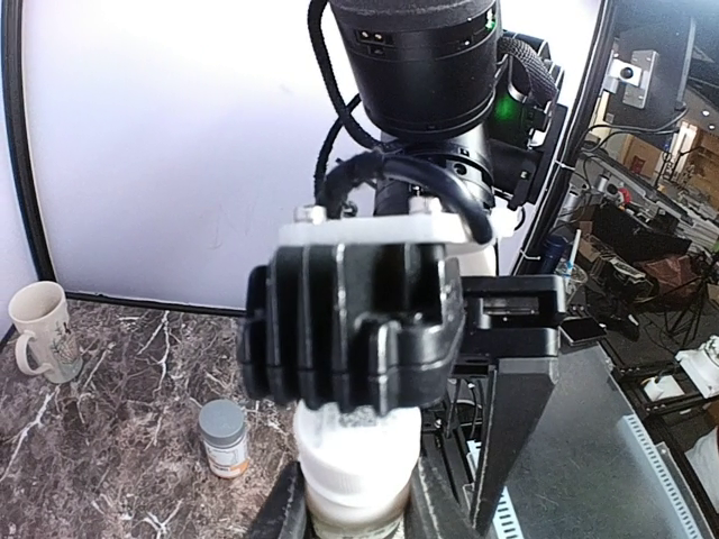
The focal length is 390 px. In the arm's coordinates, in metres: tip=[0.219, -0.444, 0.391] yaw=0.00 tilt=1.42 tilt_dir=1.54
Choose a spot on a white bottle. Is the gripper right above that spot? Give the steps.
White bottle: at (357, 455)
Spot straight below the gripper: (359, 475)
Gap right in the image ≈ -0.005 m
Gap up in the image ≈ -0.012 m, ignoring height (the point only appears above the landing spot because of the viewpoint)
Image right, in the arm's axes = (cos(yaw), sin(yaw)) = (cos(0.00), sin(0.00)) = (1.000, 0.000)
Image up, in the arm's axes = (-sin(yaw), cos(yaw)) = (0.000, 1.000)
Move = gap right × image right + gap up × image up = -0.005 × (1.000, 0.000) + (-0.012) × (0.000, 1.000) = (-0.005, -0.012) m
New position = tip + move = (0.219, -0.444) + (-0.005, -0.012) = (0.214, -0.456) m
Length of the move = √((-0.005)² + (-0.012)²) = 0.013 m
Lined up (within 0.02 m)? 0.013 < 0.02, so yes
